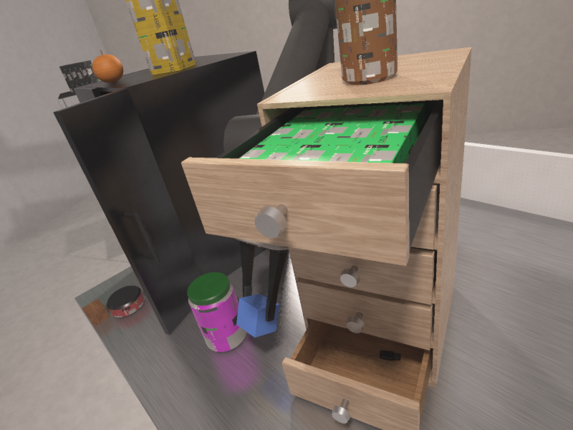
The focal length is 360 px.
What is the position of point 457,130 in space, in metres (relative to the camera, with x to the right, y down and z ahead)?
(0.218, -0.108, 0.454)

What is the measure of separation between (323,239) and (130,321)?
2.370 ft

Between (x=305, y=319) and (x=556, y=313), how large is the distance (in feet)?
1.542

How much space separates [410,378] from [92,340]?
6.932 ft

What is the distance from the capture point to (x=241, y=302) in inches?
25.04

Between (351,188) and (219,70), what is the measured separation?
615 mm

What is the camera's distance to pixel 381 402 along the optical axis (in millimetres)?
501

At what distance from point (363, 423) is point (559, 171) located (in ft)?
2.433

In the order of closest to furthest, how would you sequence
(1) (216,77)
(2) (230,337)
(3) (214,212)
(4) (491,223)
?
(3) (214,212) → (2) (230,337) → (1) (216,77) → (4) (491,223)

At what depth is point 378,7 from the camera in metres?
0.397

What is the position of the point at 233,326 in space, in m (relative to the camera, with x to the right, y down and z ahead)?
(-0.104, 0.221, 0.705)

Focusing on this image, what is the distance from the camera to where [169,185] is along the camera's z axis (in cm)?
76.1

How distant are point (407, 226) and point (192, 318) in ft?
2.224

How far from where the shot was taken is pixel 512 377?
1.896 ft

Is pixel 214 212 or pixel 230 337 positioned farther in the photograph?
pixel 230 337

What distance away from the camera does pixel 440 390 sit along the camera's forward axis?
1.902 ft

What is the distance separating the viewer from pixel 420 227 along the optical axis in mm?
430

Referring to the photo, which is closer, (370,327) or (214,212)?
(214,212)

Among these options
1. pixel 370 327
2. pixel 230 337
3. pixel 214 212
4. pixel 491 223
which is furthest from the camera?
pixel 491 223

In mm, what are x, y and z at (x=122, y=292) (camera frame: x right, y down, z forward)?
(-415, 197, 902)

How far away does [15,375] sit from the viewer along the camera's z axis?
199.8 cm

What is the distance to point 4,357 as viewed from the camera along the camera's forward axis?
2.136 m

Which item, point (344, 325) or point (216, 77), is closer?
point (344, 325)
